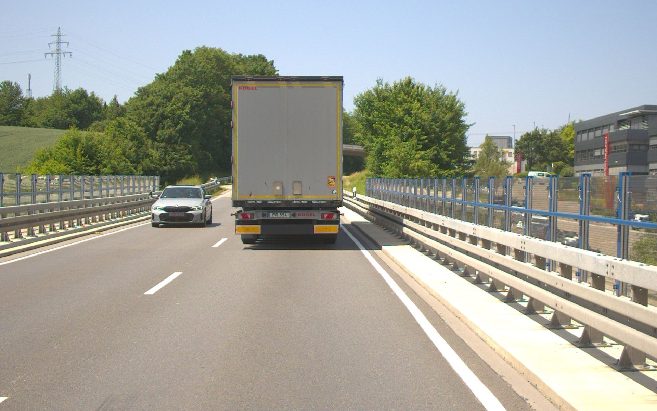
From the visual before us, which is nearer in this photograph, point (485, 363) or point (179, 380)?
point (179, 380)

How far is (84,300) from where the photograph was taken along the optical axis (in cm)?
1500

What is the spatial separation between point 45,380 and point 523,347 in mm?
4264

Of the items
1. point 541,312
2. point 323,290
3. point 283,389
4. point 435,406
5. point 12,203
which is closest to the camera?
point 435,406

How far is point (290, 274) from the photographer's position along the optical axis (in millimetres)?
19694

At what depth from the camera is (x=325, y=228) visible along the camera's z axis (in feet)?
85.5

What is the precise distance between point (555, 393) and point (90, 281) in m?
11.2

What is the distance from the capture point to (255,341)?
38.0 feet

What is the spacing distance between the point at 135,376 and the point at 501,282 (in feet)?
24.0

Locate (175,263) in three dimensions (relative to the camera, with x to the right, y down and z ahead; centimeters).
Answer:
(-281, 116, 2189)

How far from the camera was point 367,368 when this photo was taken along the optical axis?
1007cm

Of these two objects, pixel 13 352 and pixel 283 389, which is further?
pixel 13 352

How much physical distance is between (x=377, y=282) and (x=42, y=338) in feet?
24.4

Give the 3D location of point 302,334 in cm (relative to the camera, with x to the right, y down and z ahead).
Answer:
(-25, 139, 1230)

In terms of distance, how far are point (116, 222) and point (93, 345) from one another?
27.2 meters

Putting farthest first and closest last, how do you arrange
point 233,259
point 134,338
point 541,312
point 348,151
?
point 348,151
point 233,259
point 541,312
point 134,338

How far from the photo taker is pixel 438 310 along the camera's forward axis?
47.5ft

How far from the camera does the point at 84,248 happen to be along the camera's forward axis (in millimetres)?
26114

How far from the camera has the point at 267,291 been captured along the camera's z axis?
16827 millimetres

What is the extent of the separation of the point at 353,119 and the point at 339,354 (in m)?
15.7

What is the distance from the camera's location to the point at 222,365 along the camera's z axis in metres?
10.1

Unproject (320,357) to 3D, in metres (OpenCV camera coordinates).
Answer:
(-0.05, 1.42, 10.77)

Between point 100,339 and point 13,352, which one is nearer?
point 13,352
